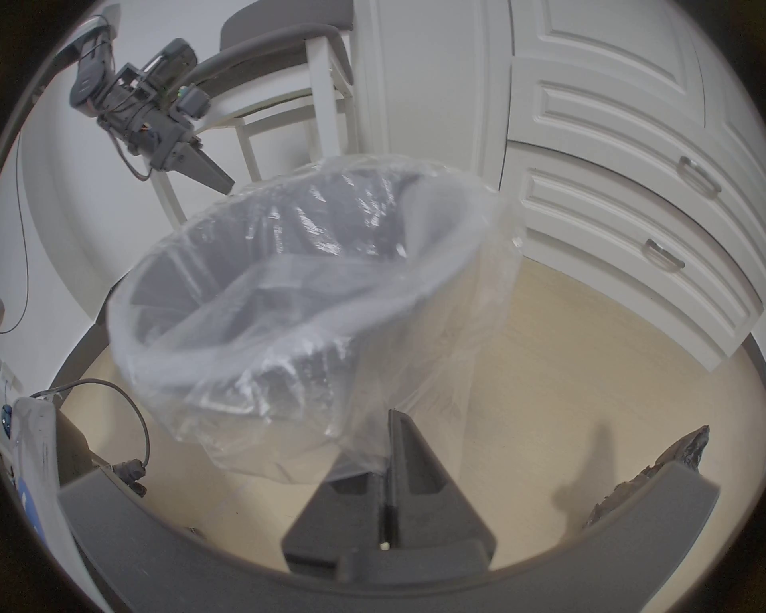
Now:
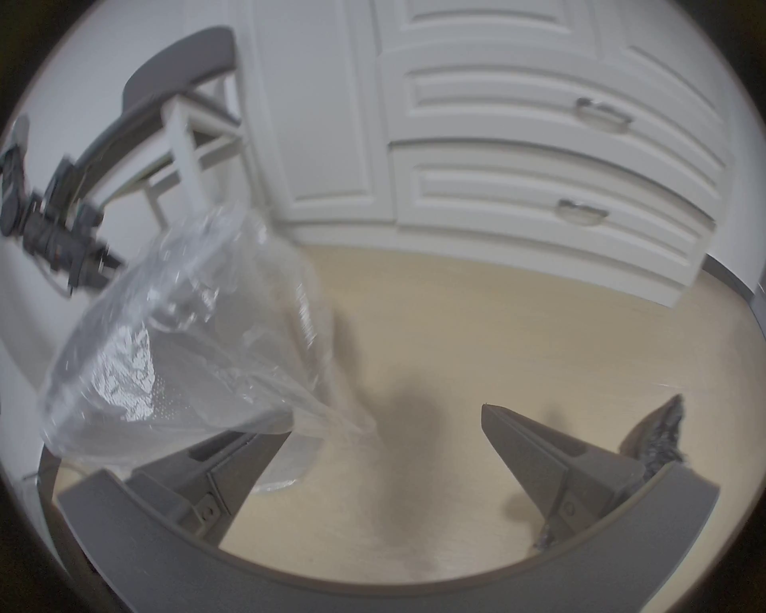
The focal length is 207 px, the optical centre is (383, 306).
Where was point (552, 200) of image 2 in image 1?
[642, 238]
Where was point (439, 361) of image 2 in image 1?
[522, 356]
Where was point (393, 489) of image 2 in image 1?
[470, 460]
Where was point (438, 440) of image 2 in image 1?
[514, 424]
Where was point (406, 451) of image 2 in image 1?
[487, 429]
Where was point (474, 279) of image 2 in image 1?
[556, 290]
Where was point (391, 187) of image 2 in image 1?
[498, 181]
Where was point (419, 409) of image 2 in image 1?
[502, 394]
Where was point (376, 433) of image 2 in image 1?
[462, 407]
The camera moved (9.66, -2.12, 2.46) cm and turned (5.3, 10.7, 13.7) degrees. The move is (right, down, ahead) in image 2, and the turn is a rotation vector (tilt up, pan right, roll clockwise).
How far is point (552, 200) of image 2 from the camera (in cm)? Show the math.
In image 1: (642, 238)
Lens distortion: too large to triangulate
Depth by eye ≈ 29.6 cm
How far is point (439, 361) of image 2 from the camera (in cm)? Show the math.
In image 1: (522, 356)
Lens distortion: too large to triangulate
Depth by eye ≈ 28.9 cm
